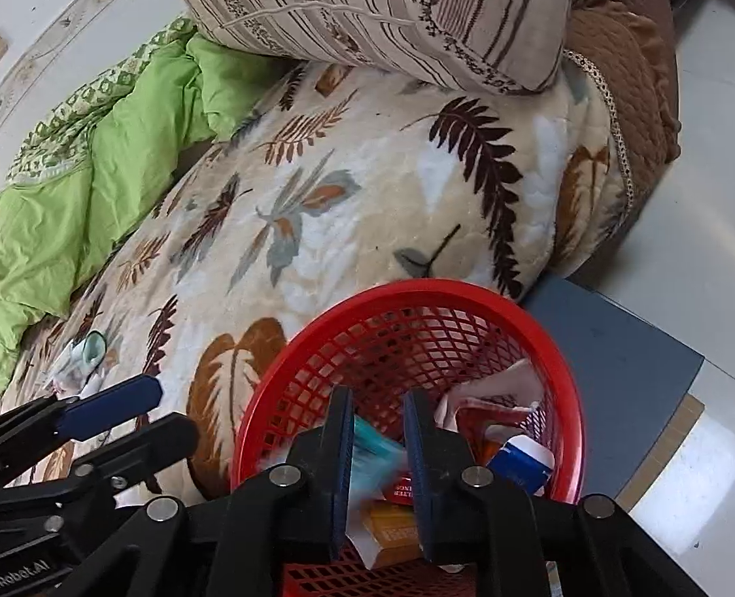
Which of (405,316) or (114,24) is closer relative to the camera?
(405,316)

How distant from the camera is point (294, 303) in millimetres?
316

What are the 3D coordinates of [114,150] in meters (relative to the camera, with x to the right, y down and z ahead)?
(-0.558, -0.323, 0.714)

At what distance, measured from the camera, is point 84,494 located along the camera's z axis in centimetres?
9.9

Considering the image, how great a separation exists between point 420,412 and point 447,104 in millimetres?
335

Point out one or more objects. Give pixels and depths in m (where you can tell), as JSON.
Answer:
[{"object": "red carton", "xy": [496, 420]}, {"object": "leaf-print blanket", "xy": [349, 207], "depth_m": 0.342}, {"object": "grey mat", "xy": [624, 364], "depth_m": 0.306}, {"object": "pale sock", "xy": [84, 358], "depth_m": 0.471}, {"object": "light blue packet", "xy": [378, 452]}, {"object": "red mesh basket", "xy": [316, 364]}]

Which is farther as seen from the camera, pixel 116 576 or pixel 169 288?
pixel 169 288

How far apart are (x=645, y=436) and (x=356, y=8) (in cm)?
47.6

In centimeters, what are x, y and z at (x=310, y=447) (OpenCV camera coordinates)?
(-1.4, 3.7, 9.5)

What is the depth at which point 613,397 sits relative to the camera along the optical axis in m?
0.297

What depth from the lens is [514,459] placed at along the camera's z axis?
0.198 m

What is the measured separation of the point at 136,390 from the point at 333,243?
201 millimetres

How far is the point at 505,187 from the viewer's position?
0.985 ft

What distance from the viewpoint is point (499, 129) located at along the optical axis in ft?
1.008

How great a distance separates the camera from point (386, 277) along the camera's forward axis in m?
0.294

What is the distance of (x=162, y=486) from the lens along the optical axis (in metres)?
0.292

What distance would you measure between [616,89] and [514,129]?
147mm

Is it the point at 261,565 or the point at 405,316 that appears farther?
the point at 405,316
